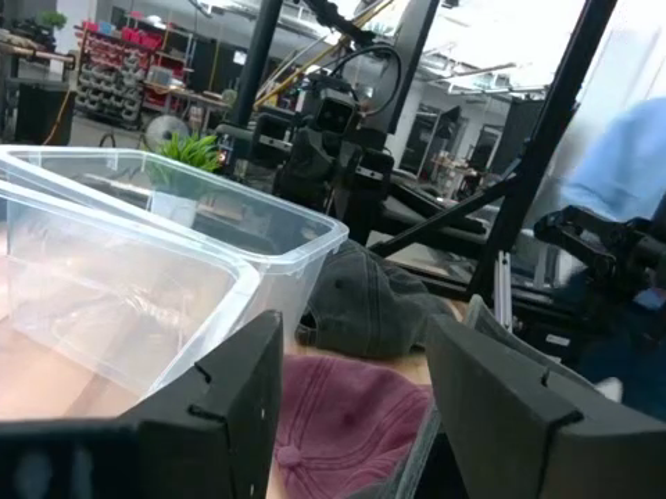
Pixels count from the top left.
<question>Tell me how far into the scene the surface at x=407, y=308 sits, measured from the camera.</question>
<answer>19.5 inches</answer>
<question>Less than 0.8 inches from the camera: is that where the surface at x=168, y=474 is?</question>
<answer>no</answer>
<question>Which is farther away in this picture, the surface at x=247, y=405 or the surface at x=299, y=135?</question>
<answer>the surface at x=299, y=135</answer>
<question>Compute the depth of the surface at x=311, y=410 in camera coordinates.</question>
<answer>12.9 inches</answer>
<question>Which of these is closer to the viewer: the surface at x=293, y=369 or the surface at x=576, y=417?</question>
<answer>the surface at x=576, y=417</answer>
